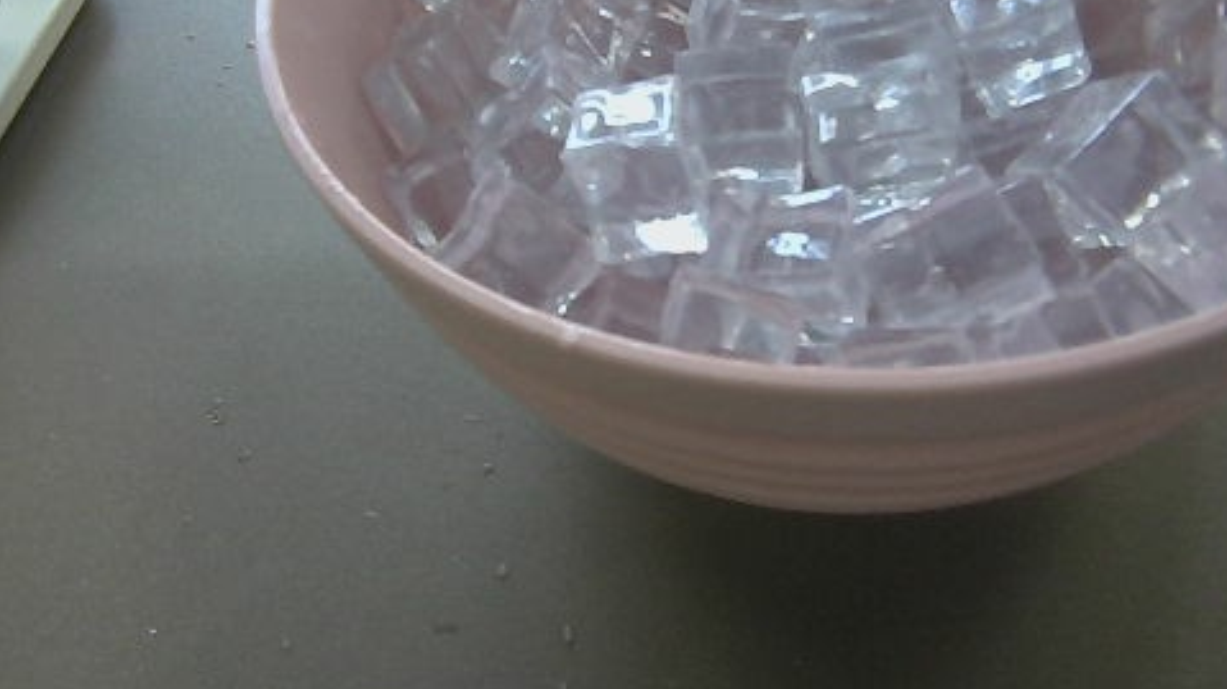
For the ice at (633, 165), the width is 2.2 cm.
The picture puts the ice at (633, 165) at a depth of 20.8 cm.
